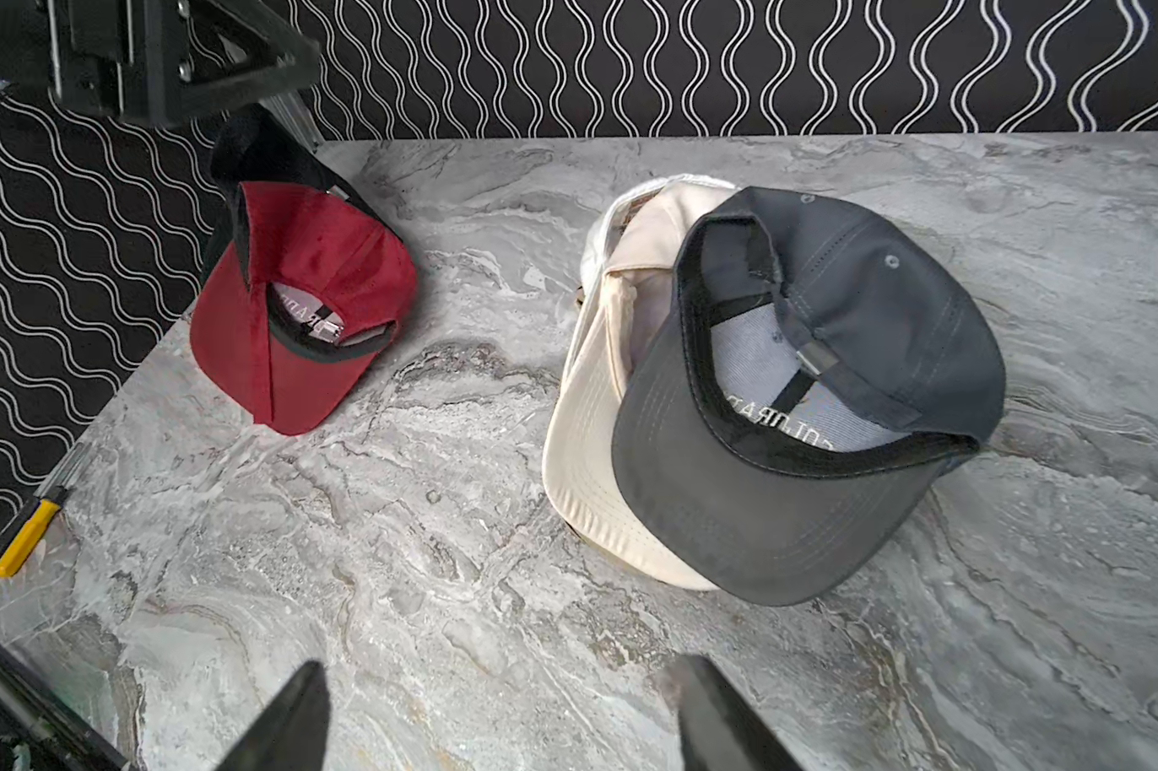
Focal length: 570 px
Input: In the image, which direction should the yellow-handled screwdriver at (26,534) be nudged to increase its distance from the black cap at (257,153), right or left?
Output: left
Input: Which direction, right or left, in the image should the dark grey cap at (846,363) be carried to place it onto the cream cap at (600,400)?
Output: left
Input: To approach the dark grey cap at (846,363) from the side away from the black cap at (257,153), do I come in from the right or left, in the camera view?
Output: right
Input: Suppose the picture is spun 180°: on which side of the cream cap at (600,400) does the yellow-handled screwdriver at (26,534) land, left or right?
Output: right
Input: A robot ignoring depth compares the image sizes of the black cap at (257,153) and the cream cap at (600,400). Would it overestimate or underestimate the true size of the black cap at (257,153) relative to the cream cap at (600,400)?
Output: underestimate
